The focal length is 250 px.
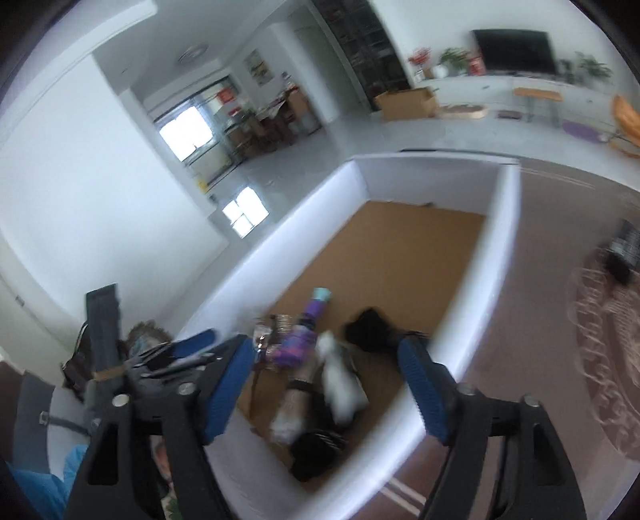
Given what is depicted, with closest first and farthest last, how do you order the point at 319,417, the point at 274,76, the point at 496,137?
the point at 319,417 < the point at 496,137 < the point at 274,76

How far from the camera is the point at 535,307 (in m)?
0.20

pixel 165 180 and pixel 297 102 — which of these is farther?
pixel 297 102

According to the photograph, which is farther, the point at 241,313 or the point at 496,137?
the point at 496,137

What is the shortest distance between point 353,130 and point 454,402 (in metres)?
3.46

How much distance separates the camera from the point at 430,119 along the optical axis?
2153mm

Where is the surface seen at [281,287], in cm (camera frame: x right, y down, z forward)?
(-7.3, 2.0, 43.0)

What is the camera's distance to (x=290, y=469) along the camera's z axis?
0.697 feet

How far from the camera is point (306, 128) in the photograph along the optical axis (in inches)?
144.14

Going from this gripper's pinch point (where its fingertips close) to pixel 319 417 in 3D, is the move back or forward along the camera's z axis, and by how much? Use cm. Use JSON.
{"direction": "forward", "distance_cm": 10.9}

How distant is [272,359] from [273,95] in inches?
191.35

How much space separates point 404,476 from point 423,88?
3.03 meters

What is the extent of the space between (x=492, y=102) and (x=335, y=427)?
9.849ft

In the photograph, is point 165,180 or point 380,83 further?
point 380,83

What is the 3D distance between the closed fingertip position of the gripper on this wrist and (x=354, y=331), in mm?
159

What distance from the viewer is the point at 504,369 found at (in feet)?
0.62

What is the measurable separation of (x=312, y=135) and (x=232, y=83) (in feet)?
8.19

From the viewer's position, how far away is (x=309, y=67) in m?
3.00

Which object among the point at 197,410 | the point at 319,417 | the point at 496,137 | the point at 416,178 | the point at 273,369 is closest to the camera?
the point at 197,410

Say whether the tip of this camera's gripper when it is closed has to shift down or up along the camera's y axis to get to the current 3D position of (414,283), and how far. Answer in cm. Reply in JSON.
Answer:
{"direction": "up", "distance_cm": 2.6}

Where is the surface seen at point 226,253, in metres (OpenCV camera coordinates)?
(-0.887, -0.208, 2.140)

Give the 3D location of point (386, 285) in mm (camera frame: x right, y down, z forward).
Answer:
(87, 14, 336)

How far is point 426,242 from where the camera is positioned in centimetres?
34.9

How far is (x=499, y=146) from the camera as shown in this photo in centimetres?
133.1

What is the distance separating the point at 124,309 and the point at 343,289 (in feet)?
7.13

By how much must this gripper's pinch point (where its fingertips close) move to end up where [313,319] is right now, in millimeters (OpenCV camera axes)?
(-15, 24, 205)

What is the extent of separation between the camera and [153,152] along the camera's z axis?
4.643 ft
